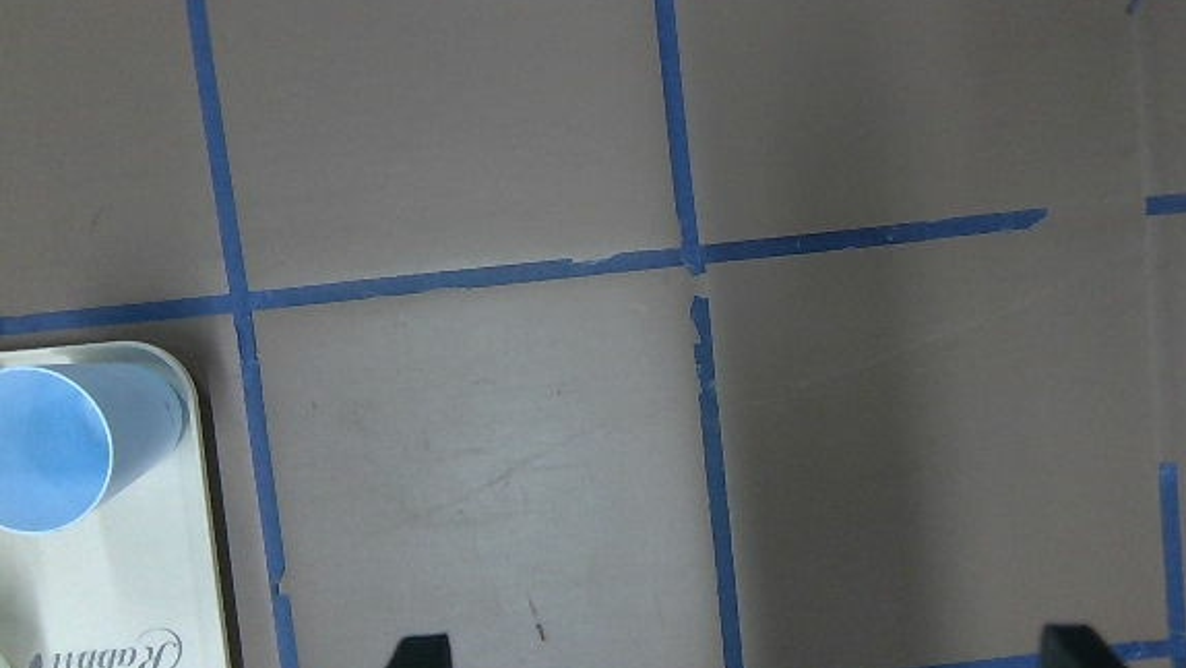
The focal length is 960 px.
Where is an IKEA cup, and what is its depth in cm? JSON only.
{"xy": [131, 427], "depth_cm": 45.0}
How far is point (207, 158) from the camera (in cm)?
49.9
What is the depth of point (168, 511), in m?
0.514
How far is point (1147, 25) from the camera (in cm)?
49.0
